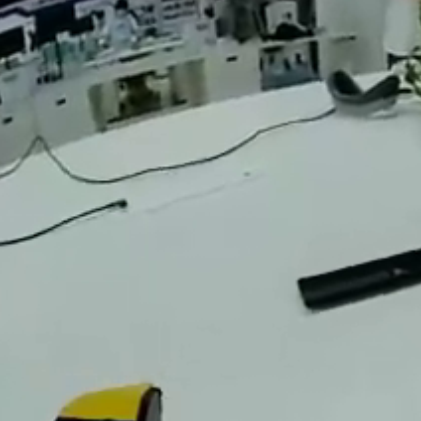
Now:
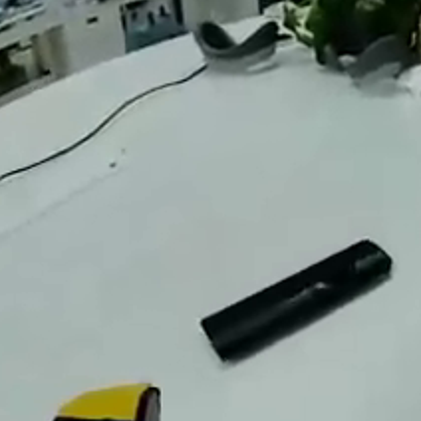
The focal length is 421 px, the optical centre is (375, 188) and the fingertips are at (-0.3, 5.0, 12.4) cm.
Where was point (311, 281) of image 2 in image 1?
[390, 266]
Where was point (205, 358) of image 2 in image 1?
[293, 307]
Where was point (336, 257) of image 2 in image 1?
[413, 252]
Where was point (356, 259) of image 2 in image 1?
out of view
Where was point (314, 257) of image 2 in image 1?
[397, 251]
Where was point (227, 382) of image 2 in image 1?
[306, 325]
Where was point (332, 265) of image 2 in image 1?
[409, 257]
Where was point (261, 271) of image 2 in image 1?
[353, 257]
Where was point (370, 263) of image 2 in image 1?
out of view
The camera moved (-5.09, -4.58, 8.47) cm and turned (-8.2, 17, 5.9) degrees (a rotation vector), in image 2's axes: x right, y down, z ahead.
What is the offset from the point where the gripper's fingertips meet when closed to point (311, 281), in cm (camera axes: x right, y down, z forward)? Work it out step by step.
Same point in image 1: (390, 266)
Lens distortion: small
Corrected for the turn = (390, 266) rotated by (8.2, -17, -5.9) degrees = (268, 211)
Parallax in y = 211 - 281 = -70 px
Pixels from centre = 211 - 188 = 23 px
Depth = (focal length * move down - pixels from centre * move ahead) / parallax = (421 * (-4.58) - 23 * 8.47) / (-70) = (-1928.18 - 194.81) / (-70) = -2122.99 / (-70) = 30.3 cm
Right of the camera ~ -4.7 cm
Down from the camera ~ 6.9 cm
Offset = (right, down, depth) - fingertips = (-4.7, 6.9, 30.3) - (-0.3, 5.0, 12.4) = (-4.4, 1.9, 17.9) cm
If I closed now, would that point be between the fingertips? no
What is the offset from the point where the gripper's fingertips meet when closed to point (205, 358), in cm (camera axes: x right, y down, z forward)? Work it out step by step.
Same point in image 1: (293, 307)
Lens distortion: too large to triangulate
Depth by eye ~ 25.0 cm
Right of the camera ~ -11.4 cm
Down from the camera ~ 11.4 cm
Offset = (right, down, depth) - fingertips = (-11.4, 11.4, 25.0) - (-0.3, 5.0, 12.4) = (-11.1, 6.4, 12.6) cm
If I closed now, would that point be between the fingertips? no
